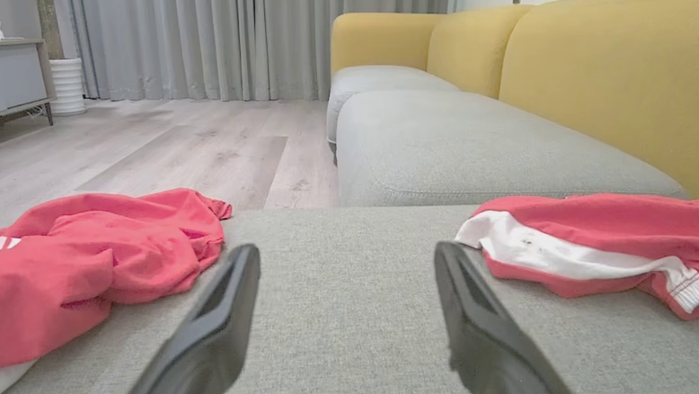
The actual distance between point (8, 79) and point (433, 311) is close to 279 cm.
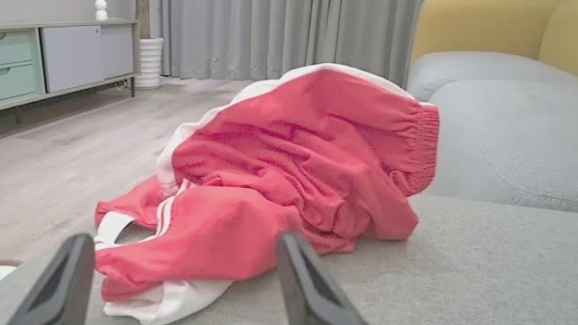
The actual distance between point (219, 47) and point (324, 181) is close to 381 cm.
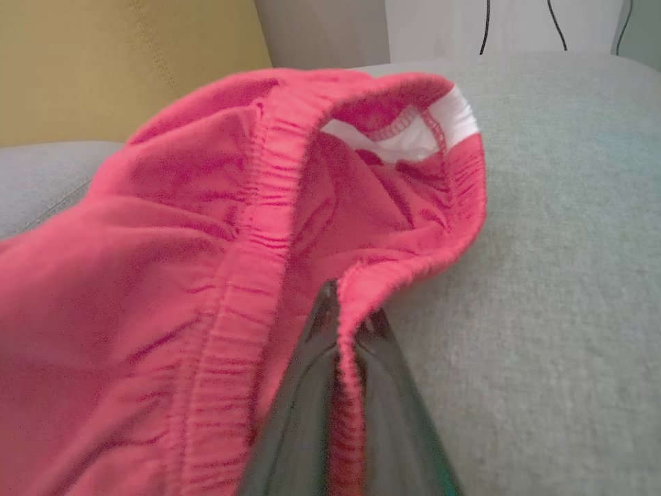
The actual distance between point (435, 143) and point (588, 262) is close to 8 cm.
